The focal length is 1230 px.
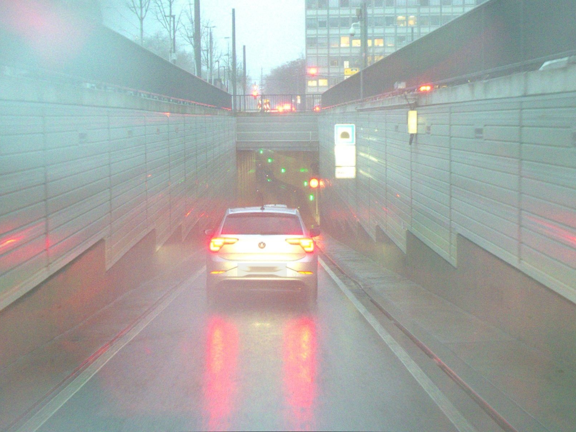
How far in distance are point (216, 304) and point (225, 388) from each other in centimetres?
122

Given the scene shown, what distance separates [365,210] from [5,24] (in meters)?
26.3

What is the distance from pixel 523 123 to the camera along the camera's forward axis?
12977 mm

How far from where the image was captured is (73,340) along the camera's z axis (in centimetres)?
1291

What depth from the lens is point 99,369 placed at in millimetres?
10701

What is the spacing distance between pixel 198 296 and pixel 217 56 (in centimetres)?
2008

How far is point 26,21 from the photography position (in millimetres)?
12329

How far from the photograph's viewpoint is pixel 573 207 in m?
10.7

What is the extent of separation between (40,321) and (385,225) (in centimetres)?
1932

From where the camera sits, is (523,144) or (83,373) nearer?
(83,373)

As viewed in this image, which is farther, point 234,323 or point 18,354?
point 234,323

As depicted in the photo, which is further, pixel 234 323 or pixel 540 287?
pixel 234 323

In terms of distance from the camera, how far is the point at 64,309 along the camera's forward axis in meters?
12.9

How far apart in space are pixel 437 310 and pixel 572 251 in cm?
2626

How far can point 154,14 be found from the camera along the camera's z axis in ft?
122

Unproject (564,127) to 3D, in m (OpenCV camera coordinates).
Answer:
(2.47, -0.78, 11.02)

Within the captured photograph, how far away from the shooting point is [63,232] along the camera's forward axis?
1294cm

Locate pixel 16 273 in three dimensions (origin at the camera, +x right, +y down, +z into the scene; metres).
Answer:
(-2.35, 0.49, 10.63)

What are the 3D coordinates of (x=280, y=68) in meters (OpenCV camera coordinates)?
(-0.21, -4.40, 37.09)

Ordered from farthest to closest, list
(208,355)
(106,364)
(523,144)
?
(208,355), (523,144), (106,364)

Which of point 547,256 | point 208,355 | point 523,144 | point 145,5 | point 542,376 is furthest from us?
point 145,5

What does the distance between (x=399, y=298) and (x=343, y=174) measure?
13.4 ft

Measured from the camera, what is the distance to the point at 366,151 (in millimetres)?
37119
